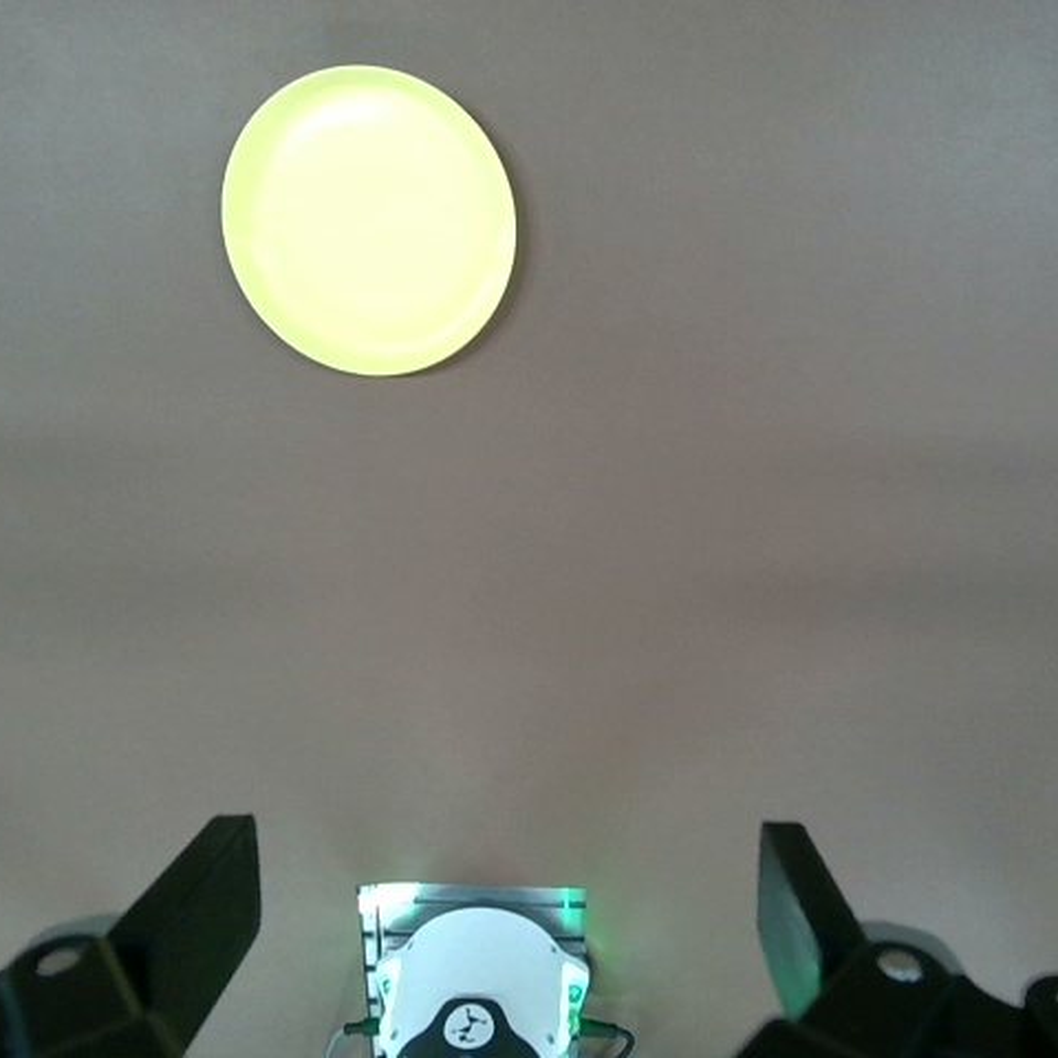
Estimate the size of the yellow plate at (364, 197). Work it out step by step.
Physical size ≈ 18.7 cm
Edges: (369, 67), (369, 373)
Apparent size = 373 − 67 = 306 px
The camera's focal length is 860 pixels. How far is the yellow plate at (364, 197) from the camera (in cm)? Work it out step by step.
Depth = focal length × physical size / apparent size = 860 × 18.7 / 306 = 52.6 cm
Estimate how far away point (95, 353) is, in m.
0.582
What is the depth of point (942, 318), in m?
0.573
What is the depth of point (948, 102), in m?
0.529
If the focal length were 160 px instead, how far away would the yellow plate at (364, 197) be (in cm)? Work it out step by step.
Depth = focal length × physical size / apparent size = 160 × 18.7 / 306 = 9.8 cm
